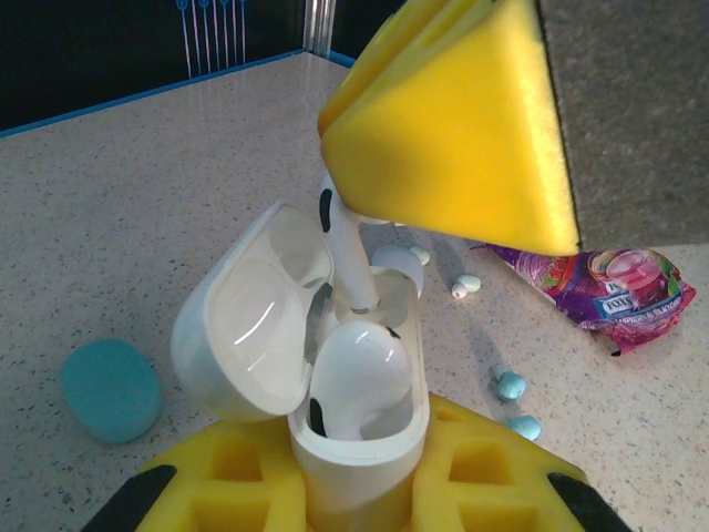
1. Report the depth value at the white charging case at (x=358, y=450). Roughly is fine. Spell it out.
Six centimetres.
2. Next, the distance between the white charging case at (x=358, y=450) and point (x=27, y=503). Roughly is fine. Spell it out.
Twenty-three centimetres.
3. closest to cam between point (x=79, y=104) and point (x=24, y=220)?
Point (x=24, y=220).
4. How far are point (x=617, y=510) and point (x=235, y=58) from each other? Roughly is fine. Spell it out.
Seventy-two centimetres.
5. How far does point (x=235, y=58) lie from the point of view of this shot? Roughly is fine. Spell it out.
Sixty-eight centimetres.
